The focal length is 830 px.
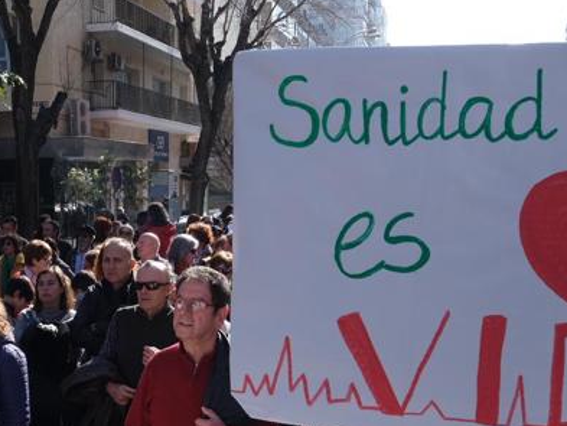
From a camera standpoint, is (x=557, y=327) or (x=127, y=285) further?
(x=127, y=285)

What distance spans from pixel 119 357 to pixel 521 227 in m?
3.15

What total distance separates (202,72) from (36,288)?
14.4m

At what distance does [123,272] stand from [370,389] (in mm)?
4328

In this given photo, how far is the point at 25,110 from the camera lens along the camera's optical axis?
12730 millimetres

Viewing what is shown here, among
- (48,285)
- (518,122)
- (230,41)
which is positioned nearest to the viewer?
(518,122)

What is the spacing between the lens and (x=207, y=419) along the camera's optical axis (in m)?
3.18

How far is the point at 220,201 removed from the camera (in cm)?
4734

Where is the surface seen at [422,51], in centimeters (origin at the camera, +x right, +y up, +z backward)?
(26, 31, -167)

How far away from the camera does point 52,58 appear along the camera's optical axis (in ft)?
78.0

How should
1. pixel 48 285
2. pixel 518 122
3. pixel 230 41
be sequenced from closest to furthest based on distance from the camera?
1. pixel 518 122
2. pixel 48 285
3. pixel 230 41

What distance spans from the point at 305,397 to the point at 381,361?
17 cm

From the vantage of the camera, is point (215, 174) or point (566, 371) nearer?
point (566, 371)

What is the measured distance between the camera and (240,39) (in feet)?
58.8

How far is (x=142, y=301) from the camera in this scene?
4.37 m

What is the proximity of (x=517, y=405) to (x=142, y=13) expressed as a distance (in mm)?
27799

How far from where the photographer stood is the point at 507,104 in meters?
1.64

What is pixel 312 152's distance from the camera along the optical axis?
1.71 metres

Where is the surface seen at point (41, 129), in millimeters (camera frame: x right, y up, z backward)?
(-3910, 1366, -13067)

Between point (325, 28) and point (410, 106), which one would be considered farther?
point (325, 28)

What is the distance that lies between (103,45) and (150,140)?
5.12 meters

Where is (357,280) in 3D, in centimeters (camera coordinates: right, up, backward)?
(14, -14, -171)

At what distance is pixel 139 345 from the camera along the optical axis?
439cm
